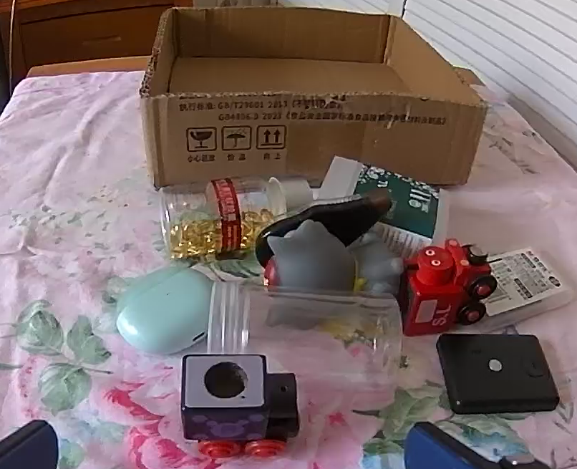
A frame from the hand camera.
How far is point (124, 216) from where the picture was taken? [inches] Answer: 14
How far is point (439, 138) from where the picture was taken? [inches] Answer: 15
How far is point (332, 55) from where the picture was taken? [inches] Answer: 23
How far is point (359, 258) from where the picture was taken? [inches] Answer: 11
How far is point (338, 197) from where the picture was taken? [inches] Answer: 12
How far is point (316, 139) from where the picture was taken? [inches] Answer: 15
